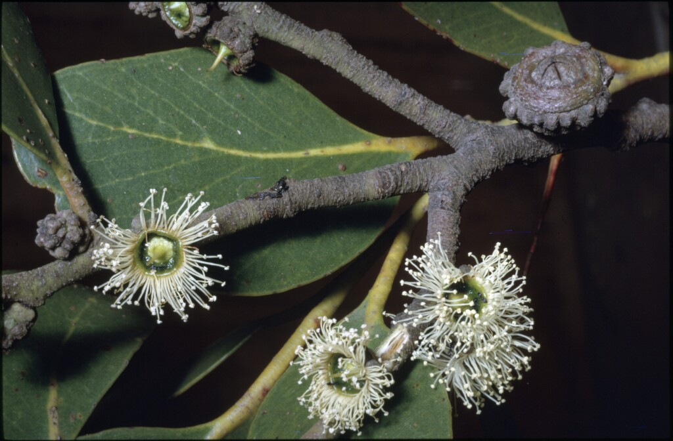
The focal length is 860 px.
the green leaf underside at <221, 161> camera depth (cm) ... 16.2
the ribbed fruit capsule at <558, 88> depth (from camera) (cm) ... 14.6
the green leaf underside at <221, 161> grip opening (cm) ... 4.1
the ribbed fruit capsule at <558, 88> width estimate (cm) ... 2.0
